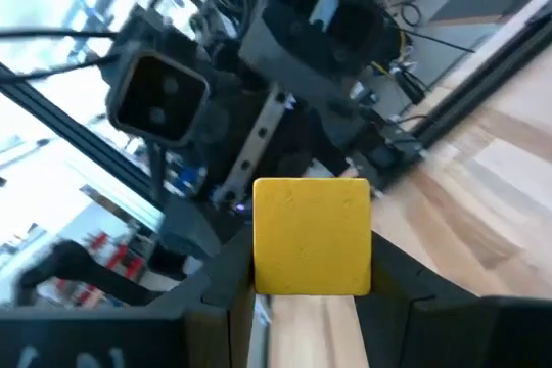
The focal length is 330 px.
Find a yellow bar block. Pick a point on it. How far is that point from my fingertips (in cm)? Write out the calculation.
Where the fingertips would meet: pixel (298, 243), depth ≈ 10.9 cm
Yellow bar block: pixel (312, 211), depth ≈ 8.8 cm
Forward = object depth − fingertip depth = 8.8 − 10.9 = -2.1 cm
Right of the fingertips ≈ 0.2 cm
Down from the fingertips ≈ -1.2 cm
Total distance = √(forward² + right² + down²) = √((-2.1)² + 0.2² + (-1.2)²) = 2.4 cm
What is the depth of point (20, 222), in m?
3.130
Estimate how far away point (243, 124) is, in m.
0.188
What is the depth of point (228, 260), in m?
0.080
